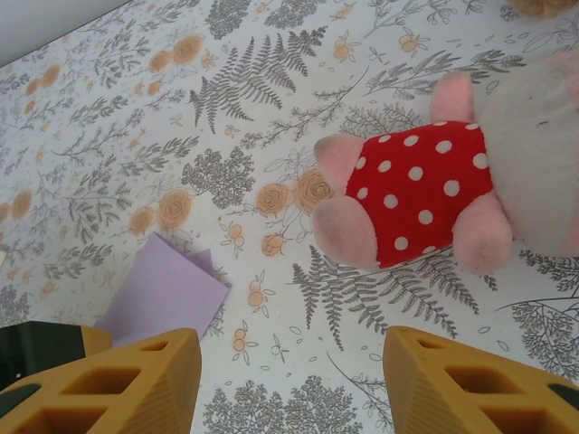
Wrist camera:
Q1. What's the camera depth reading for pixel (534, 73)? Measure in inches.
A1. 6.8

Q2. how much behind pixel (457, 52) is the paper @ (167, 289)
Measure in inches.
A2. 2.0

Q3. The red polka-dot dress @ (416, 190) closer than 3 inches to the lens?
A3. no

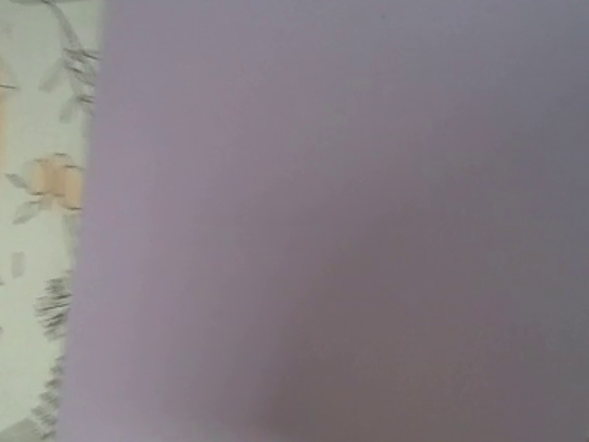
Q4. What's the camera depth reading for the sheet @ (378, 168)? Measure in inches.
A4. 4.0

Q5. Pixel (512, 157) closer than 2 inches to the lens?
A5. no

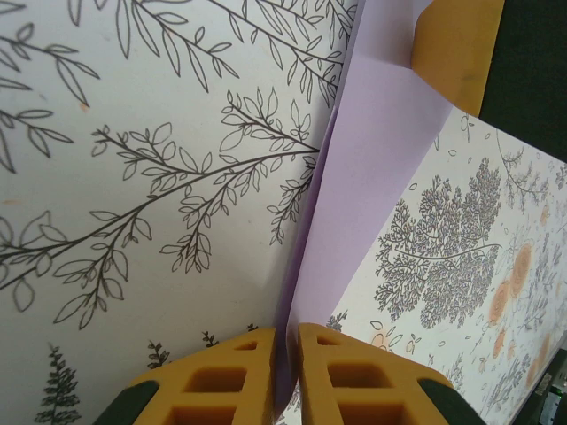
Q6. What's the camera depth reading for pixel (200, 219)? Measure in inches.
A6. 3.0

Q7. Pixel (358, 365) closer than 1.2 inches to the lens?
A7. no

